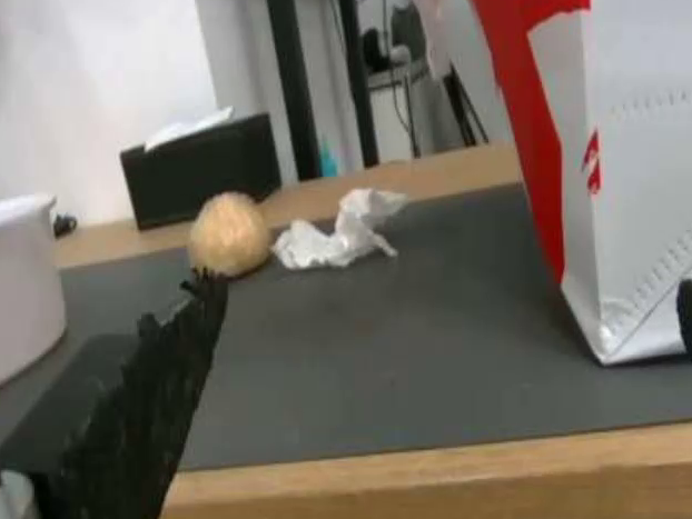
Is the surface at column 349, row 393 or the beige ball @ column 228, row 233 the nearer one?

surface at column 349, row 393

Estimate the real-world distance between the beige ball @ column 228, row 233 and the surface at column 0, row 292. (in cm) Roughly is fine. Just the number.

18

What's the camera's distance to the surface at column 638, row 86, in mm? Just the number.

235

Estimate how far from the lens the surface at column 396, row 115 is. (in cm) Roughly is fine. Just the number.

213

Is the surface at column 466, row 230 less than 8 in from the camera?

No

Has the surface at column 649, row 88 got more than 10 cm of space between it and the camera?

Yes

